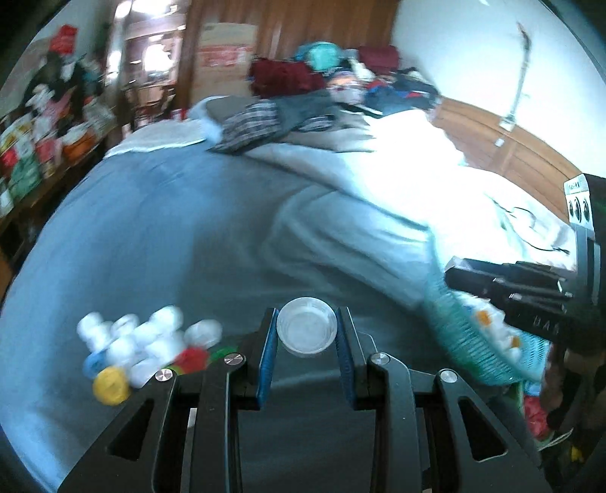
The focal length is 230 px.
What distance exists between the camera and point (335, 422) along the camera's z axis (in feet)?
0.601

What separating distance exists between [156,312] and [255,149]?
2.033 ft

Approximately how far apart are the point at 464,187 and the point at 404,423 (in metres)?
0.815

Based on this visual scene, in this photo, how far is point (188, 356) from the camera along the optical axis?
7.69 inches

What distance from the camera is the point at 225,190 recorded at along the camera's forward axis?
496 mm

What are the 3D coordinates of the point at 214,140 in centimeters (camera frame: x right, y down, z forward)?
(-33.6, -43.5, 75.2)

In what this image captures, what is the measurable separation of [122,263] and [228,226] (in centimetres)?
19.8

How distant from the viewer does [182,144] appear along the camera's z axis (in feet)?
2.283

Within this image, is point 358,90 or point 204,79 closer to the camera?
point 204,79

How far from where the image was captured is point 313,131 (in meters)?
0.804

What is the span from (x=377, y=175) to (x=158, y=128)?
95.3cm

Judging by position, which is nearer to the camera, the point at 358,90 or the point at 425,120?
the point at 425,120

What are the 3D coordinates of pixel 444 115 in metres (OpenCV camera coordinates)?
(1.044, -1.044, 1.253)

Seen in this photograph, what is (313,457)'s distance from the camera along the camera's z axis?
0.500 ft

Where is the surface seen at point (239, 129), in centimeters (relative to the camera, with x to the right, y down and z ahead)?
(-21.1, -42.1, 66.9)

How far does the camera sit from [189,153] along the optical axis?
0.640 metres

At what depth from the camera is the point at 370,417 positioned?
0.624 ft

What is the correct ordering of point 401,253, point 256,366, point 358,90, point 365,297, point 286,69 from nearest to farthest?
1. point 256,366
2. point 365,297
3. point 401,253
4. point 286,69
5. point 358,90

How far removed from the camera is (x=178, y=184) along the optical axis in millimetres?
480

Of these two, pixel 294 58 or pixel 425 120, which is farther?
pixel 294 58

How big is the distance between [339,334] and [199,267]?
26.6 cm

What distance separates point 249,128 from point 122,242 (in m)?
0.547

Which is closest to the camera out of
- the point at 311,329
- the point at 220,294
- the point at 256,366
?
the point at 256,366
